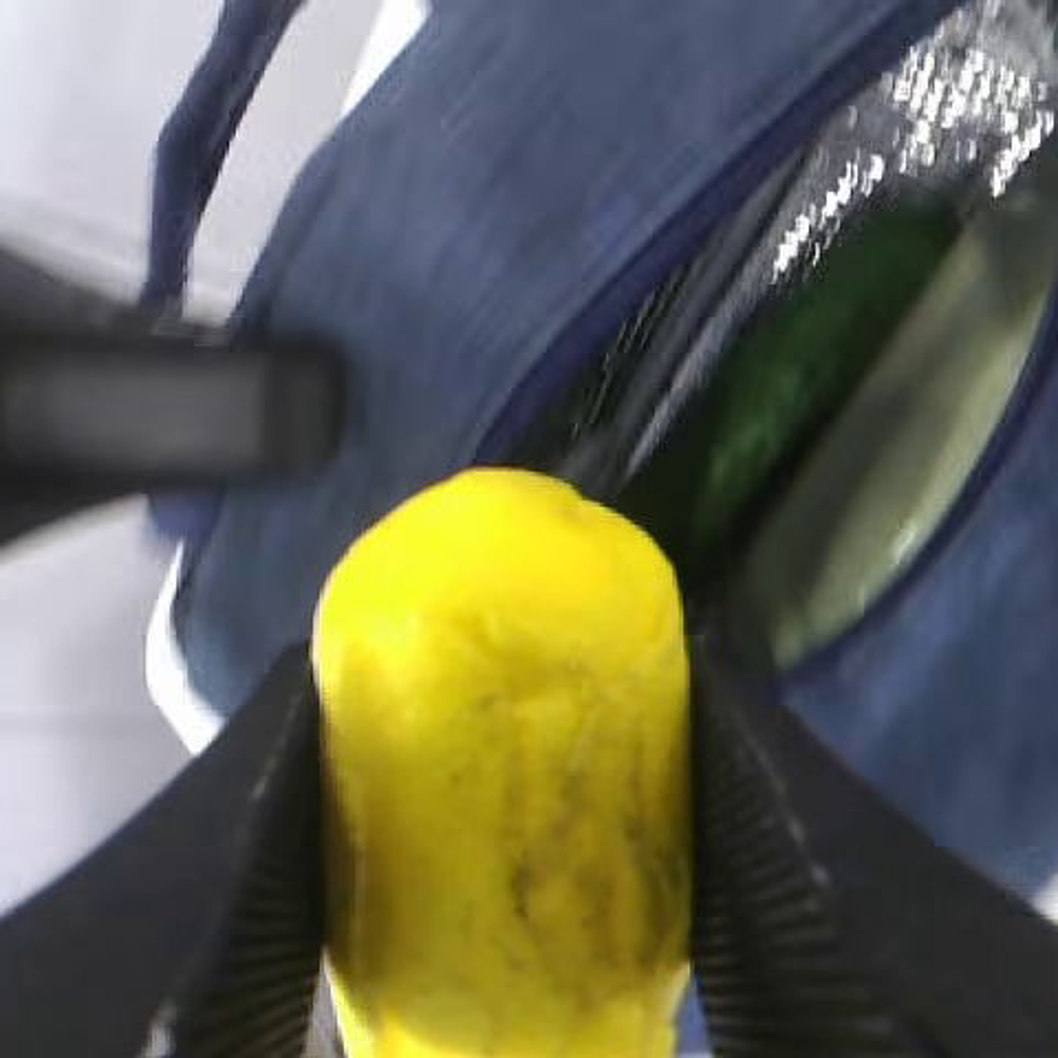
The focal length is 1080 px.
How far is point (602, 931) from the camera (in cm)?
10.4
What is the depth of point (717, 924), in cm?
9.8
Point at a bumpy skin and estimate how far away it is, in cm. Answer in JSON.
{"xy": [503, 651], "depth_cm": 10.4}
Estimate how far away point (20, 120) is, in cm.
71.0
